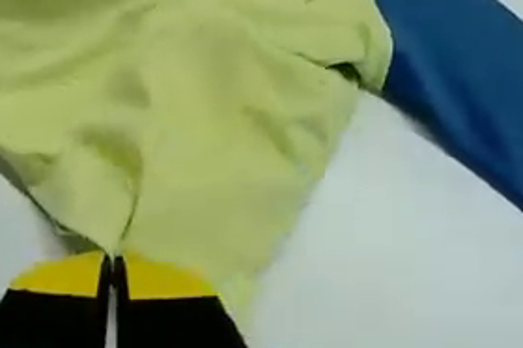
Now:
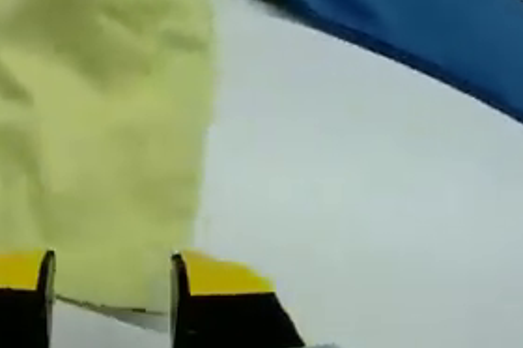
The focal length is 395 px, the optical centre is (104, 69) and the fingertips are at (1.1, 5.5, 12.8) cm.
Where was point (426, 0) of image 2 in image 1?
out of view
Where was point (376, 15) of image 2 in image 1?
[508, 153]
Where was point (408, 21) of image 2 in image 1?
out of view
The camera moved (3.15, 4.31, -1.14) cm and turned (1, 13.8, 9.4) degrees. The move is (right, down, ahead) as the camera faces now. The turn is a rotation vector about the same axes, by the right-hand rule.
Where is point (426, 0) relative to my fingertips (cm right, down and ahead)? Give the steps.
Same point in image 1: out of view, so can't triangulate
Depth ~ 17.0 cm
Right of the camera ~ 18.6 cm
Down from the camera ~ -4.0 cm
From the fingertips = (right, down, depth) - fingertips = (18.6, -4.0, 17.0) - (1.1, 5.5, 12.8) = (17.5, -9.5, 4.2) cm
Between the fingers? no
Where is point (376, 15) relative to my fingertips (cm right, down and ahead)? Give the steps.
Same point in image 1: (508, 153)
Lens distortion: too large to triangulate
Depth ~ 17.6 cm
Right of the camera ~ 14.7 cm
Down from the camera ~ -2.9 cm
From the fingertips = (right, down, depth) - fingertips = (14.7, -2.9, 17.6) - (1.1, 5.5, 12.8) = (13.6, -8.4, 4.8) cm
Between the fingers? no
